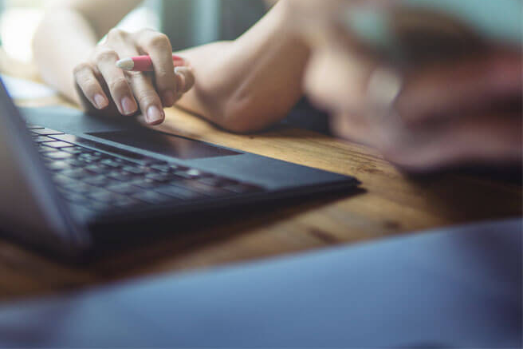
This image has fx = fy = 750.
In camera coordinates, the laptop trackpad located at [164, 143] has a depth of 65 centimeters.
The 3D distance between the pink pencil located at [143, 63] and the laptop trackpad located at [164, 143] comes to 14 centimeters.
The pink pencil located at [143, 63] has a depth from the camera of 76 centimeters.
